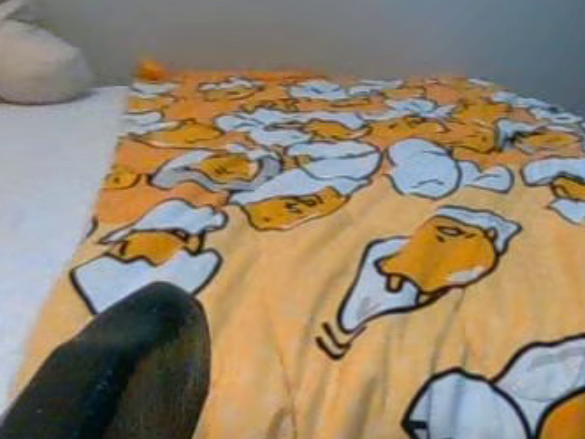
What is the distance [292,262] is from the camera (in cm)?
66.0

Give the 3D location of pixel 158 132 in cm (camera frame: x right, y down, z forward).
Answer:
(-20.4, -13.3, 115.5)

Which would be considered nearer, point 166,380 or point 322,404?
point 166,380

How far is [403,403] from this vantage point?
0.49m

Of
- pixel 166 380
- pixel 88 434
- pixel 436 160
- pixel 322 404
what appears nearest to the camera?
pixel 88 434

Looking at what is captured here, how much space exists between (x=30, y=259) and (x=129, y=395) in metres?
0.71

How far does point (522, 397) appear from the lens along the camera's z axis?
1.655 ft

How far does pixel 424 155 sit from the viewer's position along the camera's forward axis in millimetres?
968

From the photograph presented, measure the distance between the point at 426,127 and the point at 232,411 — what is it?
2.522 ft

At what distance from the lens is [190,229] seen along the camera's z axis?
748 mm

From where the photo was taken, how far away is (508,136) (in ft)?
3.54

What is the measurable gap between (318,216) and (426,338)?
0.27 m

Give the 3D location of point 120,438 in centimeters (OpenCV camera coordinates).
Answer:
(-1.6, 2.1, 7.1)

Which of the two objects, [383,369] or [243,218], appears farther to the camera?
[243,218]

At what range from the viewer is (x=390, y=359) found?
1.689ft

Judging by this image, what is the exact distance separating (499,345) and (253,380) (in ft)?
0.62

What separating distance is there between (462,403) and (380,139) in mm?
635

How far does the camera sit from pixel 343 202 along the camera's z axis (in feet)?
2.69

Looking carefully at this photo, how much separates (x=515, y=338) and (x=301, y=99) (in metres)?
0.91

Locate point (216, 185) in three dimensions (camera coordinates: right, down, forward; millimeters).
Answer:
(-90, -40, 886)

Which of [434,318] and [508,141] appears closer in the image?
[434,318]

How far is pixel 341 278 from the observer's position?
62.7 cm

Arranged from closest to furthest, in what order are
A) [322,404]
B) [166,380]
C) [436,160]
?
[166,380] < [322,404] < [436,160]
